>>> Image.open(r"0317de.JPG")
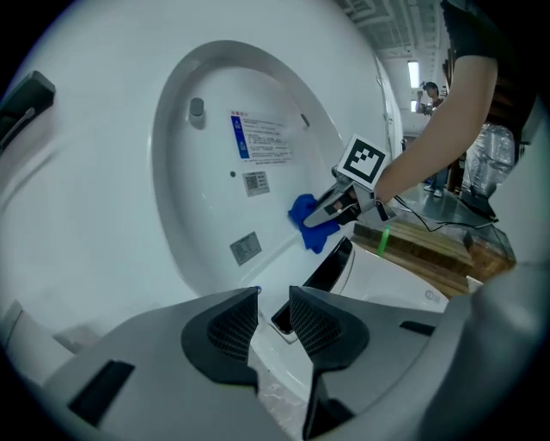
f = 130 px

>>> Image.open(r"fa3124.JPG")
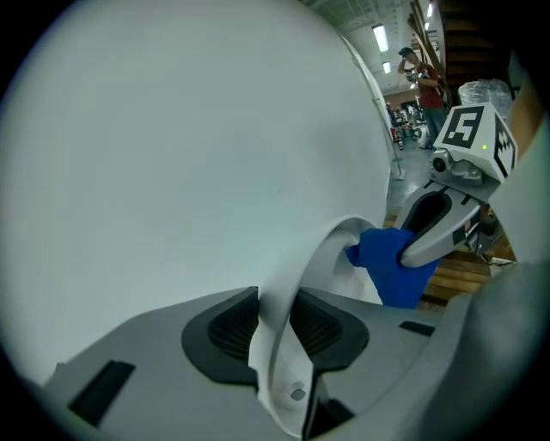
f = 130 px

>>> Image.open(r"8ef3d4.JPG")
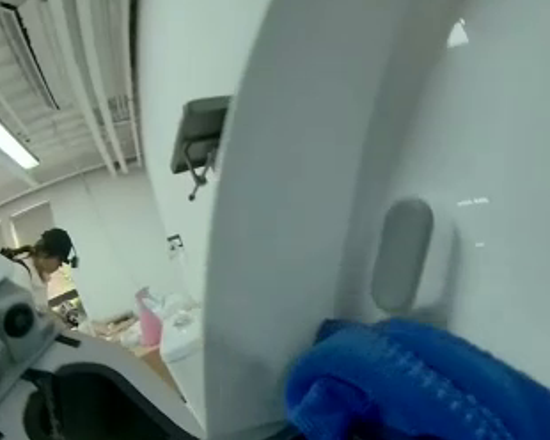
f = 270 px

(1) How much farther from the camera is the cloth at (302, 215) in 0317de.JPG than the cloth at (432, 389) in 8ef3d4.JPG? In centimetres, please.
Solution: 19.9
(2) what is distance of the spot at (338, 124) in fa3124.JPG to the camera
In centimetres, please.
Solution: 37.0
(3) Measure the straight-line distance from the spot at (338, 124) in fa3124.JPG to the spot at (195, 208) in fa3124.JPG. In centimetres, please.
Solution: 51.3
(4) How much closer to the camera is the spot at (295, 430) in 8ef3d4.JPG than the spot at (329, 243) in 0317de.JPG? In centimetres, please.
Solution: 24.9
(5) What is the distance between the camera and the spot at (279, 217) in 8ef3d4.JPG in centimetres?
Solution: 10.4
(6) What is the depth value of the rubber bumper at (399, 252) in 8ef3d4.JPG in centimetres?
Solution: 9.0
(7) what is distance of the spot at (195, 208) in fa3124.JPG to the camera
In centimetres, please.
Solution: 15.8
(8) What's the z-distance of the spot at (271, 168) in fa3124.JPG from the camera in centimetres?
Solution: 22.4
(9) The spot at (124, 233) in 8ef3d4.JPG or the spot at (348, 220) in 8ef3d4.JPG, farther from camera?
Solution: spot at (124, 233) in 8ef3d4.JPG
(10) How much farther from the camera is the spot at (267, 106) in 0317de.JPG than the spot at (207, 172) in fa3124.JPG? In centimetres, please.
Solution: 6.1
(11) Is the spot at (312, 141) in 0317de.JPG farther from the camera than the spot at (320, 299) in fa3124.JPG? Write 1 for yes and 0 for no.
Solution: 1
